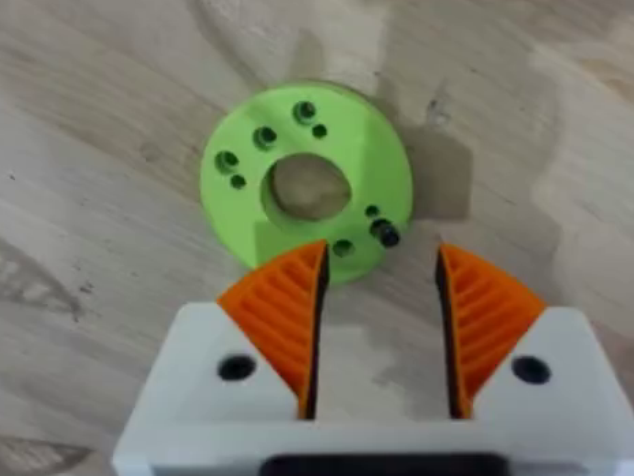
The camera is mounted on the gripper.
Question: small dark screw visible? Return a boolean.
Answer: True

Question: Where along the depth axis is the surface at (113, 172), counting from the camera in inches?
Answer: Around 9.5 in

